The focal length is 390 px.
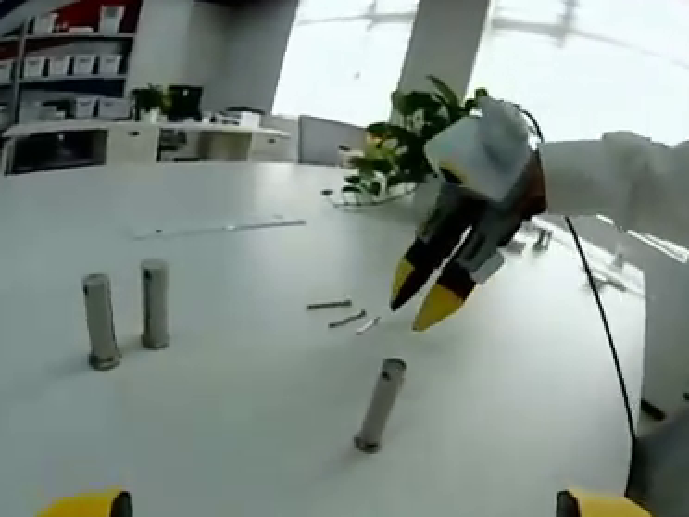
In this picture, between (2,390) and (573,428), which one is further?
(573,428)

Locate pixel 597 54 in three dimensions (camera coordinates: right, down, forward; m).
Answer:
(1.586, -1.391, 1.881)

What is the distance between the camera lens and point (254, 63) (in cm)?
445.5

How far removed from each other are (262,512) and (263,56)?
5009 millimetres

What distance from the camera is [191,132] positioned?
401.9cm

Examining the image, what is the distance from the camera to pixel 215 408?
0.735ft

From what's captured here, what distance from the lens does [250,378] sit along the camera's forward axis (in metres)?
0.261

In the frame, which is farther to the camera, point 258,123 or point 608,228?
point 258,123

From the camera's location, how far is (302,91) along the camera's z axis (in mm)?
3893

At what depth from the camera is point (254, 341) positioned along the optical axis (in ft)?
1.004

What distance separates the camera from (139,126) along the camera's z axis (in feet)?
8.116

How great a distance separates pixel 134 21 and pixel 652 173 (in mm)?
5688

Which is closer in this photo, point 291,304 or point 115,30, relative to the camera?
point 291,304

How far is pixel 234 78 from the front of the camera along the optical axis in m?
4.776

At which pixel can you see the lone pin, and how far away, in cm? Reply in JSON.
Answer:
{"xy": [378, 406], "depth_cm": 21.0}

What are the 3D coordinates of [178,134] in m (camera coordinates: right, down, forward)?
(-1.794, -1.435, 3.924)

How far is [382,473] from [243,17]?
19.014ft

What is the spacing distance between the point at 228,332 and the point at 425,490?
0.645 feet
